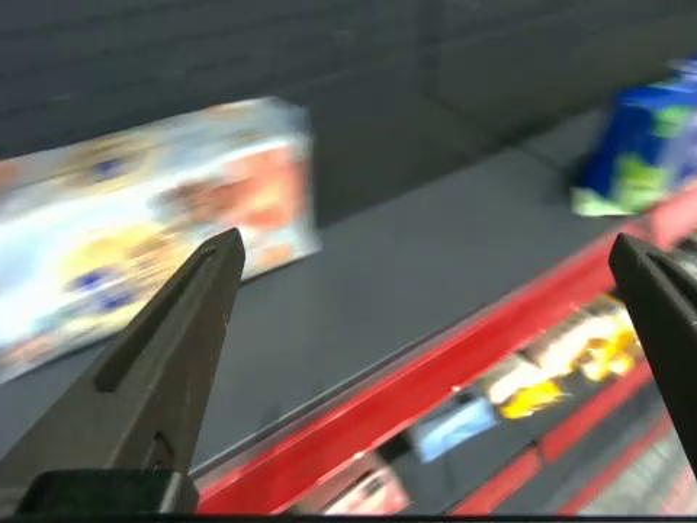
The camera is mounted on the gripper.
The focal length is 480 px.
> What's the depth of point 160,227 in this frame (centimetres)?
Around 29.2 cm.
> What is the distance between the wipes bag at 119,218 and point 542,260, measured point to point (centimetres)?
The distance is about 28.0 cm.
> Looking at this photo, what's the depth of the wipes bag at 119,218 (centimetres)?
Looks like 28.0 cm.
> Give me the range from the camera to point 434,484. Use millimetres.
It's about 627 mm away.
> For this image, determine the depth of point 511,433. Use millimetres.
It's about 666 mm away.
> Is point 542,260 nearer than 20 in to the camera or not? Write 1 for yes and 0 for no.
1
